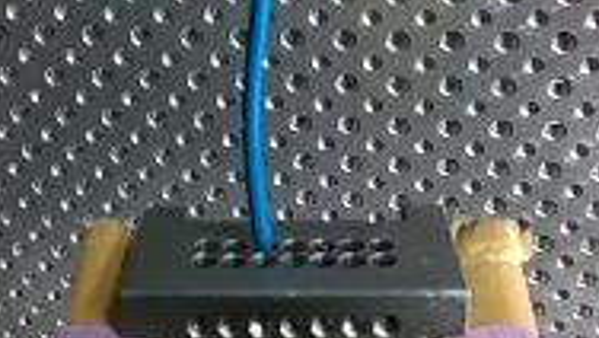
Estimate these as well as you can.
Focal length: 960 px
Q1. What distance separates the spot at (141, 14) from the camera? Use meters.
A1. The camera is 0.365m from the spot at (141, 14).

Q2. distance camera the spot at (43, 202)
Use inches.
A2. Approximately 17.2in.

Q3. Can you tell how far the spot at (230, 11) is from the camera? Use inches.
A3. 14.1in, roughly.

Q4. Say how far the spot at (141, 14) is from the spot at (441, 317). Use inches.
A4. About 10.8in.

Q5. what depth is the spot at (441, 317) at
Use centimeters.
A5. Looks like 11.3cm.

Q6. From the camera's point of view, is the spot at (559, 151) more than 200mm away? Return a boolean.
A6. true

